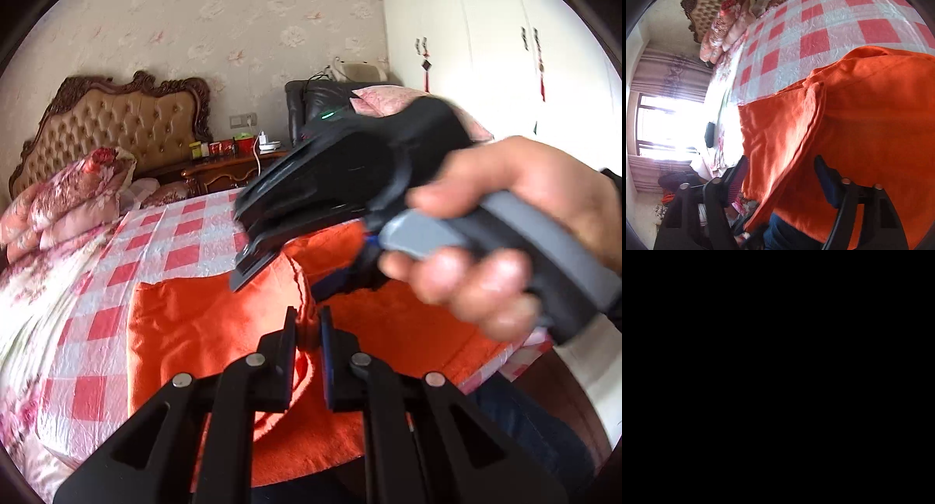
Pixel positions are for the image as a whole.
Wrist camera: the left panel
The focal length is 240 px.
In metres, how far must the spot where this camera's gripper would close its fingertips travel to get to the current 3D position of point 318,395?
0.066

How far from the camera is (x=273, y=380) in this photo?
71 mm

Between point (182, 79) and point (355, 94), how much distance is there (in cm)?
104.3

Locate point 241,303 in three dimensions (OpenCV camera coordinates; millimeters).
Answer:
(-67, 48, 226)

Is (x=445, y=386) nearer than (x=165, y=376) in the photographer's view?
Yes

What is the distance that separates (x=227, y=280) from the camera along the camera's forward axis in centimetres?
24.8

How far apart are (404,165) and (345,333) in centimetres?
7.7

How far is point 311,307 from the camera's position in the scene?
12.1 centimetres

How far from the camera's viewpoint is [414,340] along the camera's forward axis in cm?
18.5

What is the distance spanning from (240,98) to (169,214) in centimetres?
120.8

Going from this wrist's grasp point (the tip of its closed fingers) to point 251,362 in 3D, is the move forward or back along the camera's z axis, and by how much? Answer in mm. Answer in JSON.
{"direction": "back", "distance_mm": 56}

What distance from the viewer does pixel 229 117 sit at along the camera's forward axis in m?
1.313

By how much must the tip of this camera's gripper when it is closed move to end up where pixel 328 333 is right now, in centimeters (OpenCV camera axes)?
(0.8, -0.2, -3.4)

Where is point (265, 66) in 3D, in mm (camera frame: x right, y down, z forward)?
(-287, -1222, 1185)

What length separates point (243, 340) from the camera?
0.631 ft

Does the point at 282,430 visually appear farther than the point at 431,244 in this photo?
Yes

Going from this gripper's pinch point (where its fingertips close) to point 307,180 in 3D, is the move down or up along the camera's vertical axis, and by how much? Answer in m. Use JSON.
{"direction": "up", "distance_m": 0.070}

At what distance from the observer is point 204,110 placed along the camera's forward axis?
3.922ft

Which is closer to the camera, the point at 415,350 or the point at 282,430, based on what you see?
the point at 282,430

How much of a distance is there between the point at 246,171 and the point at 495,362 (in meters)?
1.187

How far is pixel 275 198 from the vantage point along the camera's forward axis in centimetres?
11.6

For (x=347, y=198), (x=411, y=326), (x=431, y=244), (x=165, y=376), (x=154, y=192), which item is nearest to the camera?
(x=431, y=244)

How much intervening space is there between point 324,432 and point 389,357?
0.079 m

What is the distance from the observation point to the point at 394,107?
0.866 meters

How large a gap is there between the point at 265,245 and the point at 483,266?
0.368 feet

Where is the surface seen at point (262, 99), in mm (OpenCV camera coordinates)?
(-304, -1012, 1311)

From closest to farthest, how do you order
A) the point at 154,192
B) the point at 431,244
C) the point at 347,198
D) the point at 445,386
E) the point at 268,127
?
1. the point at 445,386
2. the point at 431,244
3. the point at 347,198
4. the point at 154,192
5. the point at 268,127
